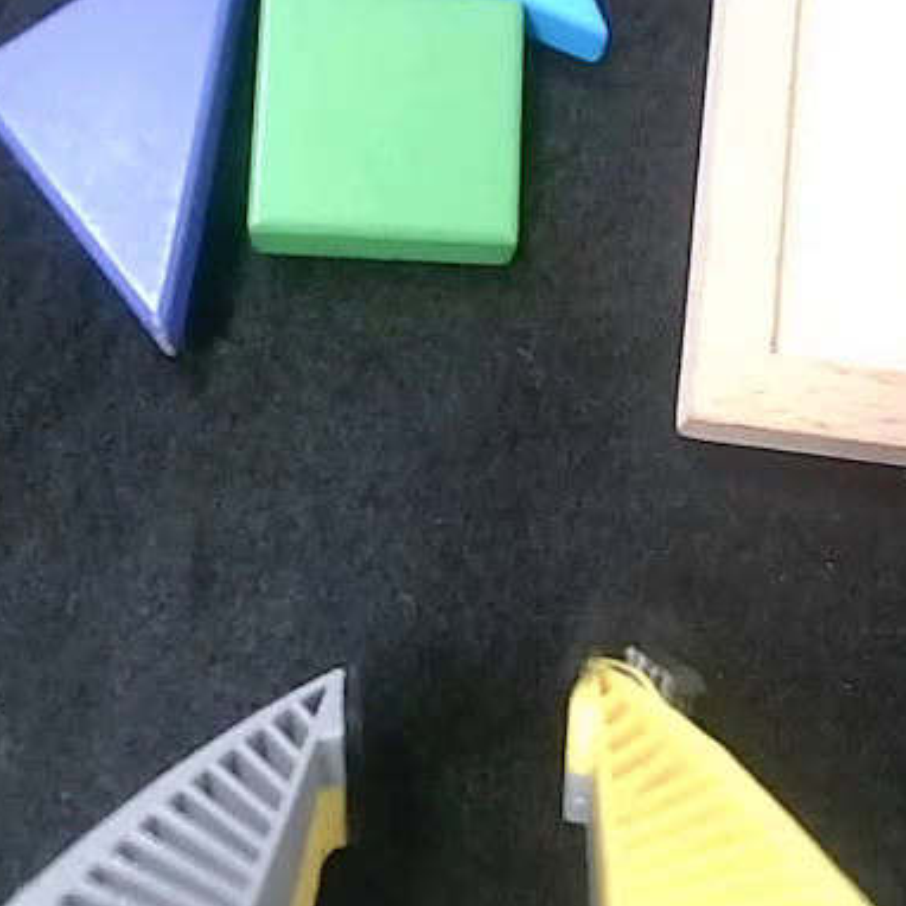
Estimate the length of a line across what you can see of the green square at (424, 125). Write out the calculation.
Physical size ~ 3.5 cm
Edge pixels: (251, 116), (521, 131)
Size in the image = sqrt((521 - 251)**2 + (131 - 116)**2) = 270 px
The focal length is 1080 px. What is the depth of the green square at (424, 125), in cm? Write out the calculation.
Distance from the camera = focal length * physical size / size in the image = 1080 * 3.5 / 270 = 14.0 cm
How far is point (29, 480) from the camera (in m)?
0.139
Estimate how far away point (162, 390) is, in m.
0.142
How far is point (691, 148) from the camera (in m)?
0.151
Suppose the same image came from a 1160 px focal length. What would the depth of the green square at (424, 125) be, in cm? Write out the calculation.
Distance from the camera = focal length * physical size / size in the image = 1160 * 3.5 / 270 = 15.0 cm
